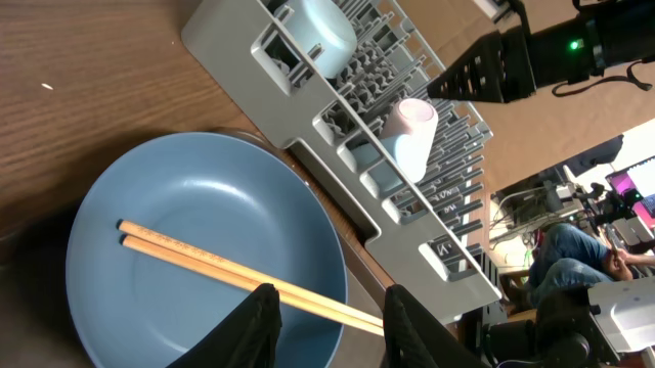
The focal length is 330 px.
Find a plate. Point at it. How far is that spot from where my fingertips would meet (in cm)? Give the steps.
Where the fingertips would meet: at (326, 302), depth: about 9.5 cm
Plate: at (199, 185), depth: about 27.7 cm
Forward = object depth - fingertip depth = 27.7 - 9.5 = 18.2 cm
Right of the fingertips: about -10.8 cm
Down from the fingertips: about -3.3 cm
Total distance = sqrt(forward^2 + right^2 + down^2) = sqrt(18.2^2 + (-10.8)^2 + (-3.3)^2) = 21.4 cm
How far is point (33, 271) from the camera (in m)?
0.190
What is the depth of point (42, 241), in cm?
19.7
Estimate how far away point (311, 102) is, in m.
0.341
